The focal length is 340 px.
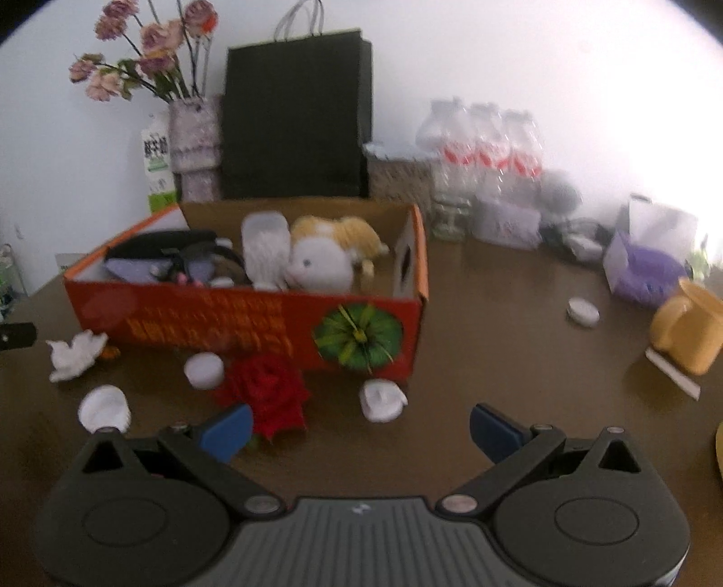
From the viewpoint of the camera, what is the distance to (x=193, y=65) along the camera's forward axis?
393 millimetres

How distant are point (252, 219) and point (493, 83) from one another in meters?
0.497

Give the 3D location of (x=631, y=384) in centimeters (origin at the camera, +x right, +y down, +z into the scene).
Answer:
(25.3, 5.5, 23.7)

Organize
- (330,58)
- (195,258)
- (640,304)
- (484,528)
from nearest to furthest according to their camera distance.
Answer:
(484,528), (195,258), (640,304), (330,58)

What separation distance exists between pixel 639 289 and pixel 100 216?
51.14 inches

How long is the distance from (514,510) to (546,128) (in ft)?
2.167

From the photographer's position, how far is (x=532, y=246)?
478 mm

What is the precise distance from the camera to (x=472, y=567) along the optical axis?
0.039 metres

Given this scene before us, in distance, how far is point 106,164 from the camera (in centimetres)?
66.1

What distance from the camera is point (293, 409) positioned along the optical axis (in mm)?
195

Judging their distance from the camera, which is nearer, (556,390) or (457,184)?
(556,390)

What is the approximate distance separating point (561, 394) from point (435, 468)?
0.128 meters

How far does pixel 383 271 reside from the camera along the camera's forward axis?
381 millimetres

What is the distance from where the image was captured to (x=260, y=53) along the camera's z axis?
1.334ft

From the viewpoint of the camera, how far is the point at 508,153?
485 millimetres

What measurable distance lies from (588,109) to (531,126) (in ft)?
0.475

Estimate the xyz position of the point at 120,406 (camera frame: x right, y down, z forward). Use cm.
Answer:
(-17.2, 5.7, 18.9)

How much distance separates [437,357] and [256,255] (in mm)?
189

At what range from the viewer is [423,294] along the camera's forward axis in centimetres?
20.3

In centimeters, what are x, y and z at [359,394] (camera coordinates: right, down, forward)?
(-0.2, 4.8, 22.9)

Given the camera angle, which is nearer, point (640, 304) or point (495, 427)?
point (495, 427)

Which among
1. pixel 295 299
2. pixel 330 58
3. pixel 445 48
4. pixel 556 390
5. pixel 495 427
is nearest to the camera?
pixel 495 427

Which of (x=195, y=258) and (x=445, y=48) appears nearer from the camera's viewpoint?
(x=195, y=258)
